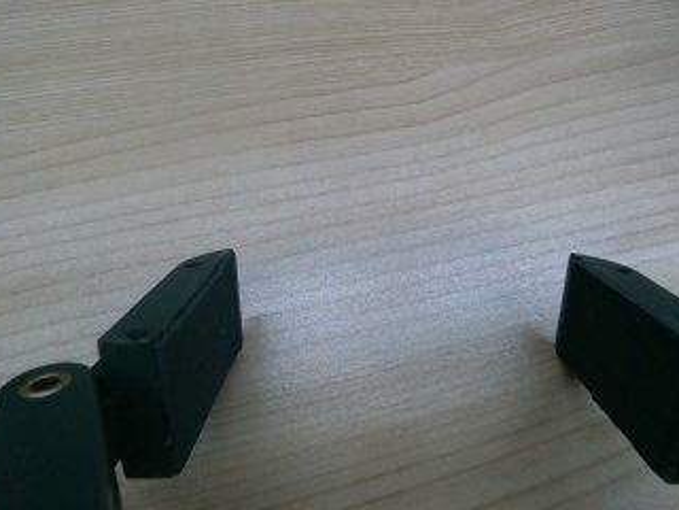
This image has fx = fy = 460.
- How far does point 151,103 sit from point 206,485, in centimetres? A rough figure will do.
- 11cm
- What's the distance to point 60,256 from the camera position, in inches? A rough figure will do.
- 5in
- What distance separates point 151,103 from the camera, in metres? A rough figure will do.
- 0.15m
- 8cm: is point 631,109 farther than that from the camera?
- yes
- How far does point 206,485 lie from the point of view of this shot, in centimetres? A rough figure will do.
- 10cm
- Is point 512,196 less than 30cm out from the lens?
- yes
